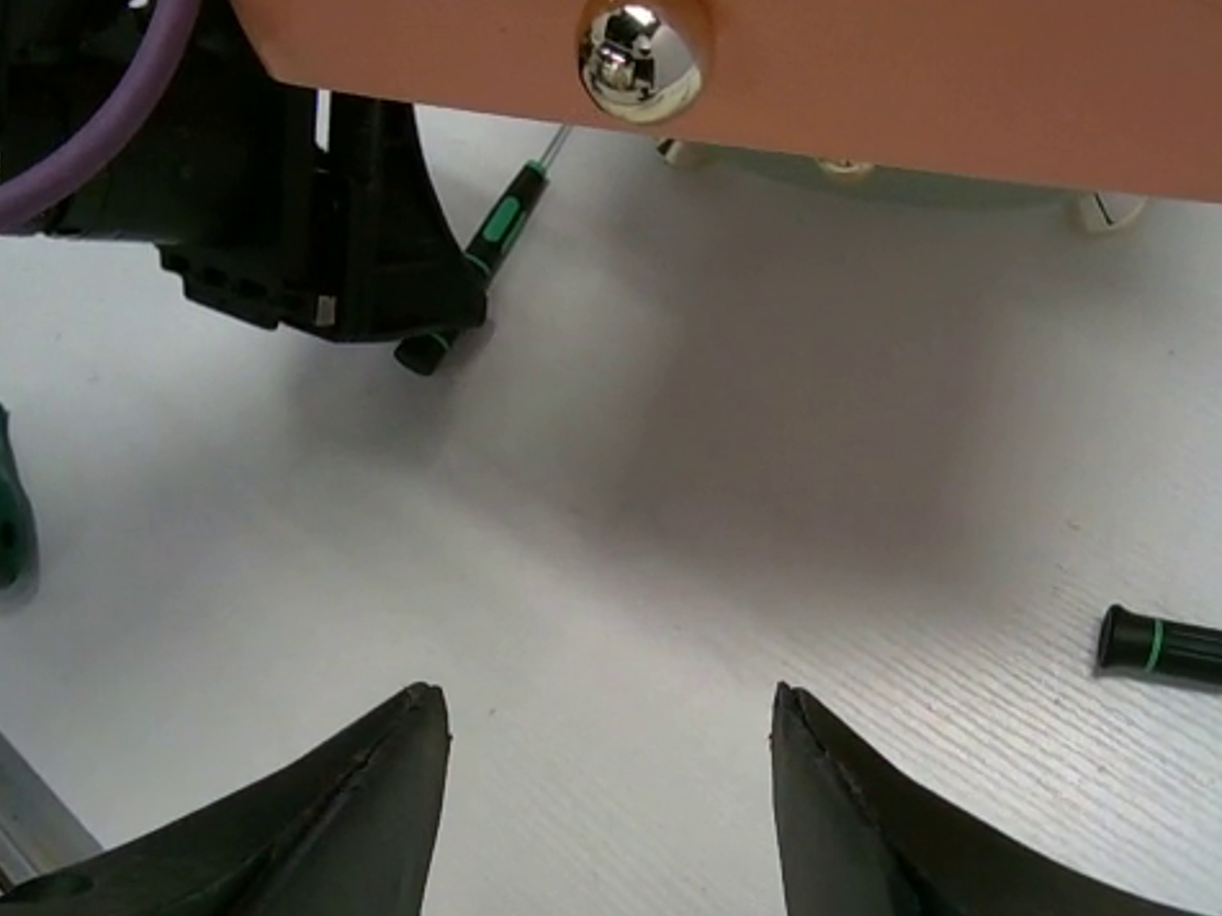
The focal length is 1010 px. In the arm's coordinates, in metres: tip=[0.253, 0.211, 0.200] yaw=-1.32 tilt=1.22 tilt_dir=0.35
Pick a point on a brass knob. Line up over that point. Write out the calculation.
Brass knob: at (636, 50)
Going straight down, the gripper lands at: (773, 833)
Error right in the image: about 0.010 m, after correcting for the viewing angle (in raw pixels, the point is left of the landing spot)
Error up in the image: about 0.099 m
Image right, in the arm's axes = (cos(yaw), sin(yaw)) = (cos(-1.32), sin(-1.32)) = (0.248, -0.969)
Image up, in the arm's axes = (-sin(yaw), cos(yaw)) = (0.969, 0.248)
Move = error right * image right + error up * image up = 0.010 * (0.248, -0.969) + 0.099 * (0.969, 0.248) = (0.098, 0.015) m
New position = tip + move = (0.253, 0.211) + (0.098, 0.015) = (0.351, 0.226) m
Distance to move = sqrt(0.098^2 + 0.015^2) = 0.099 m
Lined up before the move (within 0.02 m)? 0.099 >= 0.02, so no
